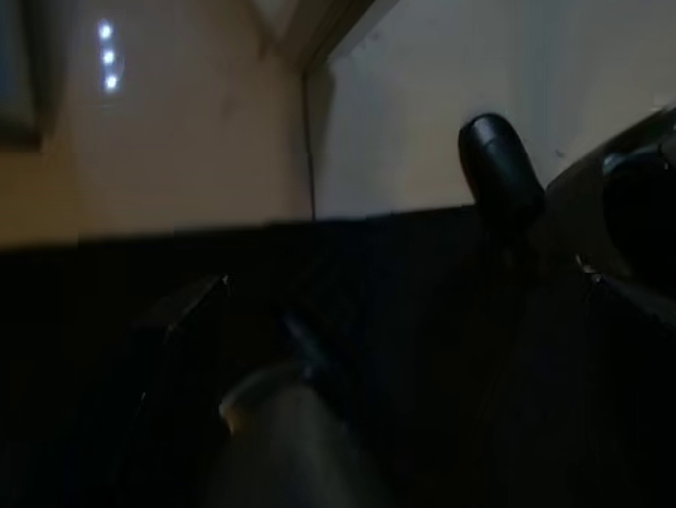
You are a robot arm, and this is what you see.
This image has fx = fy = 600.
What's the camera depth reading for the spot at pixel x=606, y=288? Approximately 10.1 cm.
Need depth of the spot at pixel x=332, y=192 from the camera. Approximately 62.7 cm.
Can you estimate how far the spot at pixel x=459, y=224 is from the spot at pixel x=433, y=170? Approximately 6.5 cm.
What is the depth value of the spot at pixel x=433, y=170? Approximately 64.0 cm.
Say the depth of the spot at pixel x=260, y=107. Approximately 60.4 cm.
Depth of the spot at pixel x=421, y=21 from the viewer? Approximately 60.0 cm.
